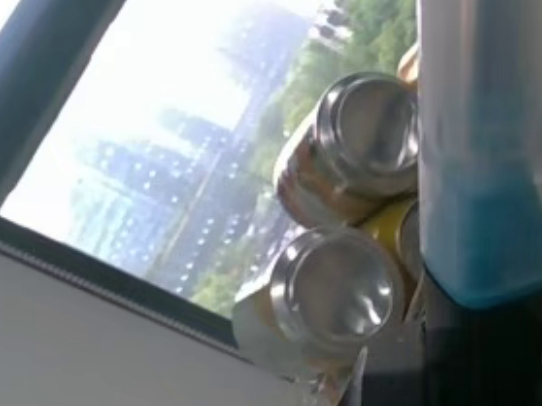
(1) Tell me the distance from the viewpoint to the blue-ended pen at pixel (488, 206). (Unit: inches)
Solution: 2.7 inches
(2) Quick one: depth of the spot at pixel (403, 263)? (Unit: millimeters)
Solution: 345 millimeters
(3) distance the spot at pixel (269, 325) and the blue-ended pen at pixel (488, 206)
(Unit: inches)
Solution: 12.4 inches
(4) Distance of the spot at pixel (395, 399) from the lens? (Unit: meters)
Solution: 0.071 meters
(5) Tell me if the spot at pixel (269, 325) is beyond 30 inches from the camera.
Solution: no
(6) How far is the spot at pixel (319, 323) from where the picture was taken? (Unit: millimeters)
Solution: 352 millimeters
